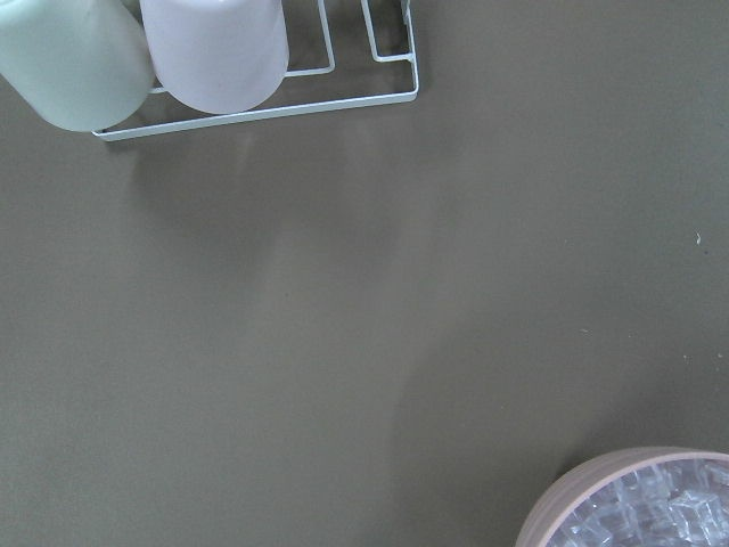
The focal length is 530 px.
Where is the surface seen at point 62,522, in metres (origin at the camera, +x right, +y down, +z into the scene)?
(-0.215, 0.174, 0.373)

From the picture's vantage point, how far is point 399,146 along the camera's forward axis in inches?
14.85

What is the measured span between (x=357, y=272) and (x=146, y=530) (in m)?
0.235

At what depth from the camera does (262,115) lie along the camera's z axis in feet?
1.214

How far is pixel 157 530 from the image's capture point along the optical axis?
374 mm

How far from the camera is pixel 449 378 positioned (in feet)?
1.235

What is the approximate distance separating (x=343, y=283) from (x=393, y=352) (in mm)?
61

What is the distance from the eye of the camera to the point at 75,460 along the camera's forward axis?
0.374 metres

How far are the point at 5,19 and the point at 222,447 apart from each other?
0.280 meters

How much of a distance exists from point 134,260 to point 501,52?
0.983 ft

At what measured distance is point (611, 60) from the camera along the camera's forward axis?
379 millimetres

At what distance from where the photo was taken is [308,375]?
37.6 cm

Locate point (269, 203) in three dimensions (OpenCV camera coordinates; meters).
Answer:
(-0.068, -0.052, 0.376)

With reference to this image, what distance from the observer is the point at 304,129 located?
14.84 inches

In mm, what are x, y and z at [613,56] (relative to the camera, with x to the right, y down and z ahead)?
(178, -158, 379)

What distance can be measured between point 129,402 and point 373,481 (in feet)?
0.594

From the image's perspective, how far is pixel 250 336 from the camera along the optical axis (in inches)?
14.78

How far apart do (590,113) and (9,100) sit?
0.414 metres
